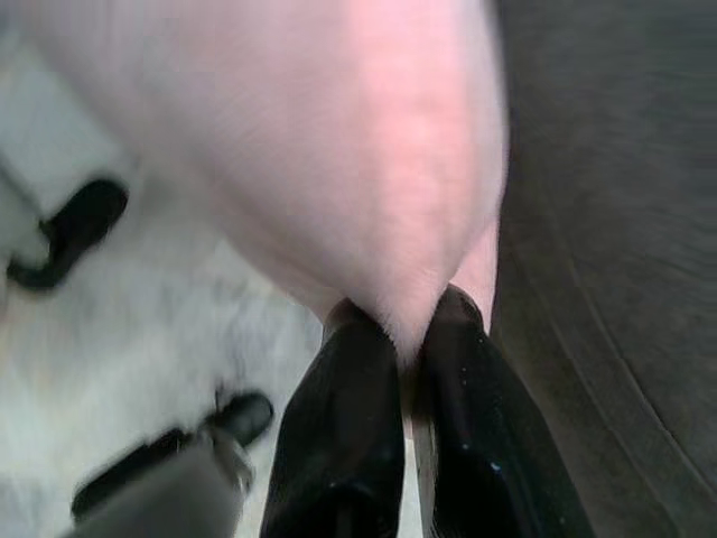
Could you figure out which of the spot at (195,304) and the spot at (444,339) is farther away?
Answer: spot at (195,304)
What's the range from the camera to the spot at (3,385), in m?
Answer: 0.607
How far from the camera would you say the spot at (129,315) is, in m?
Answer: 0.621
If I'm looking through this camera, how far away is the spot at (57,350), in m?
Answer: 0.615
How far is the spot at (31,381) from where the picture was taken, in m?
Answer: 0.610
From the camera, how far is the spot at (161,363), in m?
Answer: 0.616
The spot at (31,381) and the spot at (195,304): distance, in m?
Answer: 0.242
